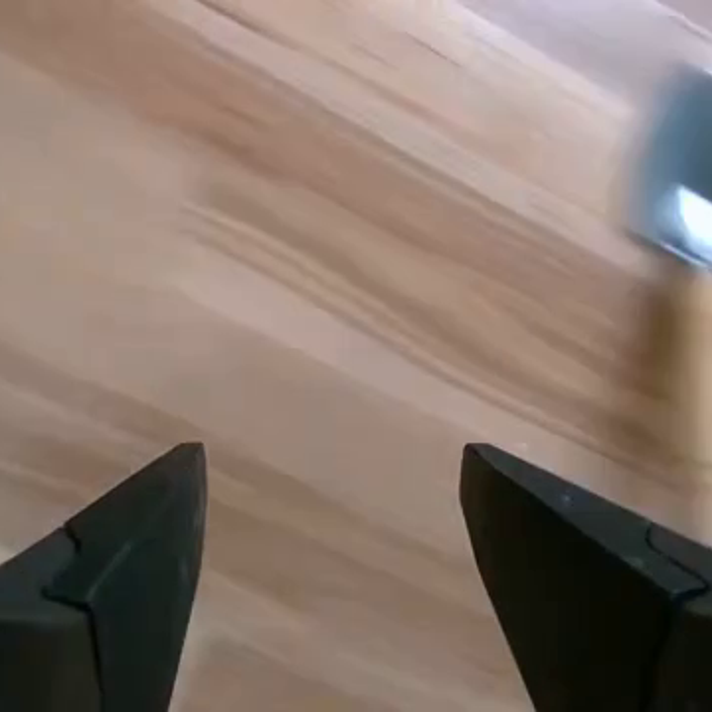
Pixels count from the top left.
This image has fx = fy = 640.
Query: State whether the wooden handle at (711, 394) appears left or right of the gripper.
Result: right
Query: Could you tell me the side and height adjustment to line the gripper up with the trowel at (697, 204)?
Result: right by 5.6 inches, up by 1.0 inches
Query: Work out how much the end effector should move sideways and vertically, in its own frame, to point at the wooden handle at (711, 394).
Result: right by 5.6 inches, down by 1.5 inches
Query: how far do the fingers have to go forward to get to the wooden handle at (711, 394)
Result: approx. 4.5 inches
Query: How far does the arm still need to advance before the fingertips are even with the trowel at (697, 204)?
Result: approx. 5.7 inches
